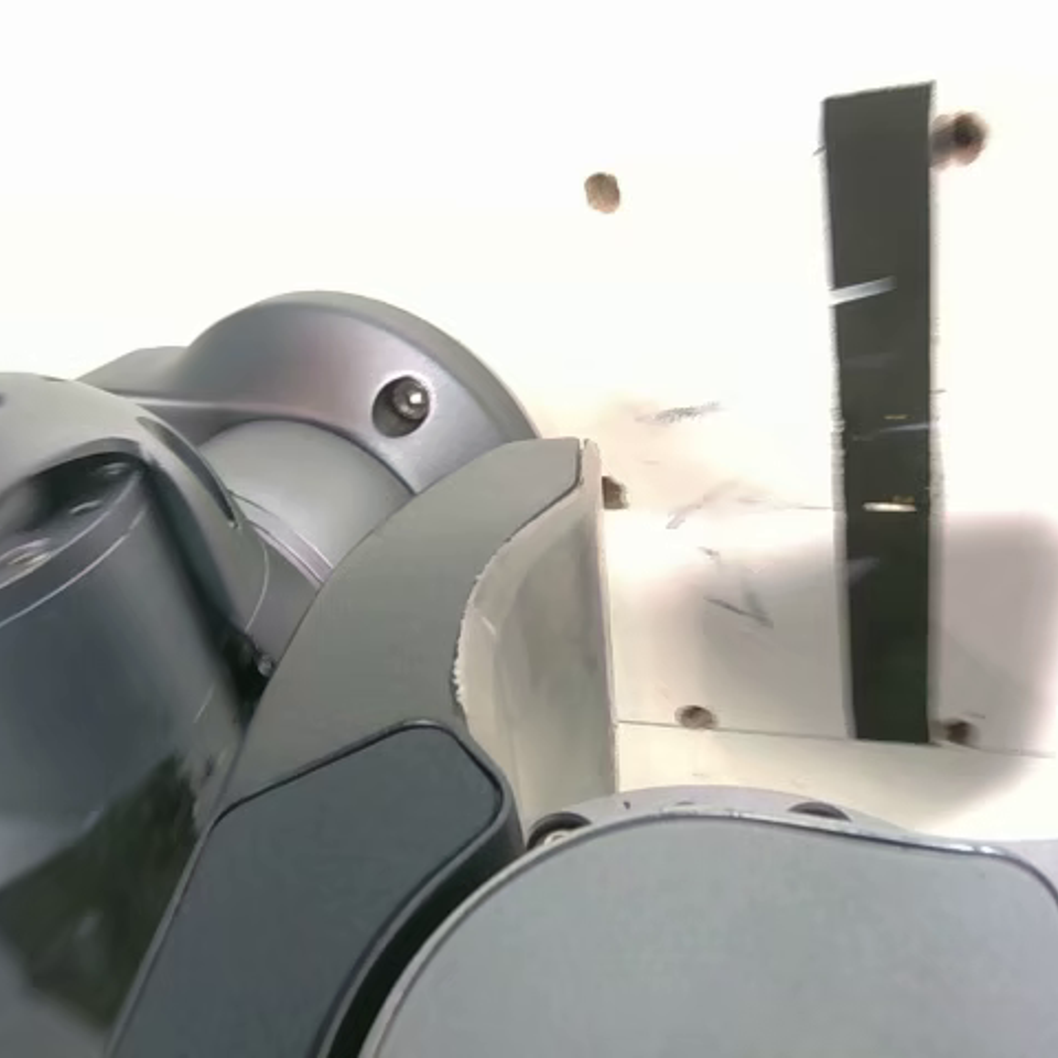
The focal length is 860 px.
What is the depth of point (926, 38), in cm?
14.3
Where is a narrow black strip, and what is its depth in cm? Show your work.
Location: (880, 417)
Edges: (837, 415), (934, 414)
Size in the image = √((934 − 837)² + (415 − 414)²) = 97 px
Actual size ≈ 1.9 cm
Distance = focal length × actual size / size in the image = 860 × 1.9 / 97 = 16.8 cm
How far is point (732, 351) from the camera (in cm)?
18.1
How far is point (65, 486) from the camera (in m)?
0.122
